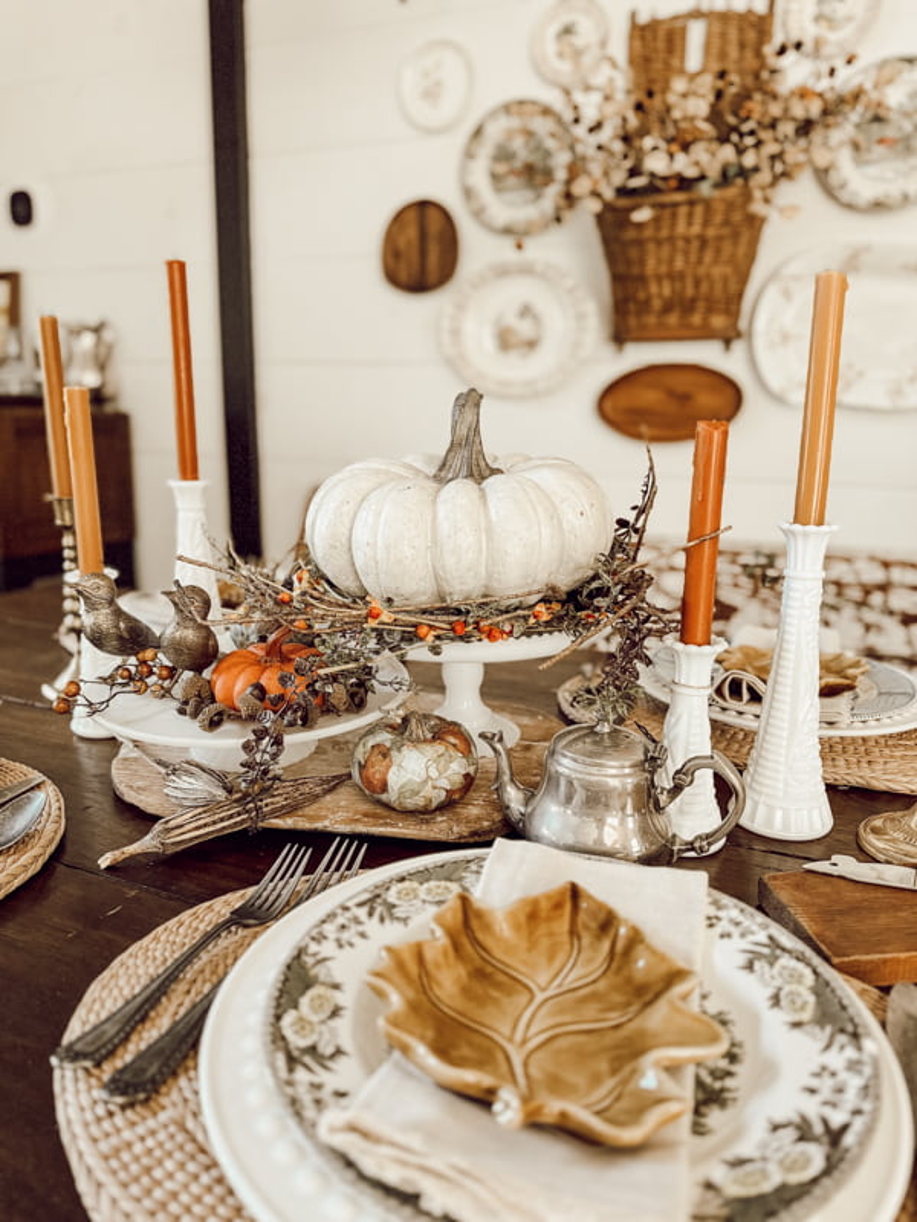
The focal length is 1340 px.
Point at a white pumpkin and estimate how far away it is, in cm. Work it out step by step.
Pixel: (459, 524)
Edges: (306, 530), (609, 518)
Apparent size = √((609 − 306)² + (530 − 518)²) = 303 px
Physical size ≈ 22.0 cm
Distance from the camera = focal length × physical size ÷ apparent size = 1340 × 22.0 ÷ 303 = 97.3 cm
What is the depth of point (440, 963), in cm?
63.3
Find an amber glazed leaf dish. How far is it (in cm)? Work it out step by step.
Pixel: (549, 1015)
Edges: (375, 969), (717, 1054)
Apparent size = √((717 − 375)² + (1054 − 969)²) = 352 px
Physical size ≈ 16.1 cm
Distance from the camera = focal length × physical size ÷ apparent size = 1340 × 16.1 ÷ 352 = 61.3 cm
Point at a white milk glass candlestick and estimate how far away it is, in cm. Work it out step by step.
Pixel: (793, 706)
Edges: (781, 837), (806, 526)
Apparent size = √((806 − 781)² + (837 − 526)²) = 312 px
Physical size ≈ 20.6 cm
Distance from the camera = focal length × physical size ÷ apparent size = 1340 × 20.6 ÷ 312 = 88.5 cm
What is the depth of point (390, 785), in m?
0.887
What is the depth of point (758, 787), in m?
0.904
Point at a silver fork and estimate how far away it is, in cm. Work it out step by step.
Pixel: (194, 1018)
Edges: (118, 1100), (356, 843)
Apparent size = √((356 − 118)² + (1100 − 843)²) = 350 px
Physical size ≈ 16.8 cm
Distance from the camera = focal length × physical size ÷ apparent size = 1340 × 16.8 ÷ 350 = 64.3 cm
